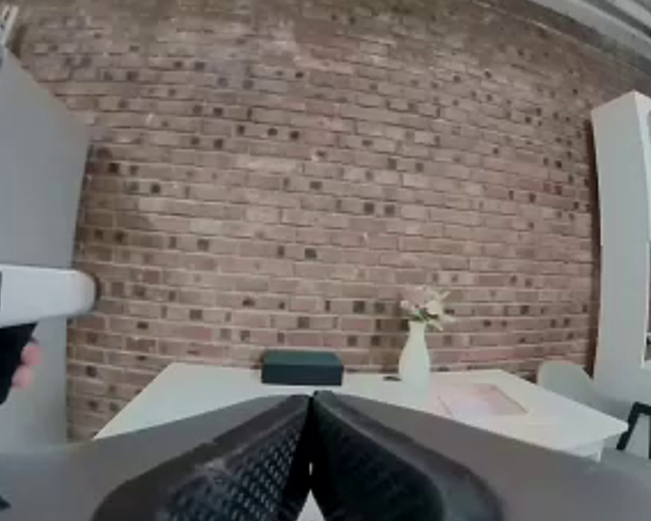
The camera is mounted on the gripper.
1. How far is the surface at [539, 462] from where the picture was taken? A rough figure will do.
roughly 0.07m
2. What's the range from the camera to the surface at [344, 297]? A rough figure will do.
roughly 1.24m
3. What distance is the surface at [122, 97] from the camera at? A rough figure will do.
roughly 1.09m
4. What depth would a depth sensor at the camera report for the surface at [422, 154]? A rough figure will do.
roughly 1.30m
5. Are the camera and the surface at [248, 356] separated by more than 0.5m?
yes
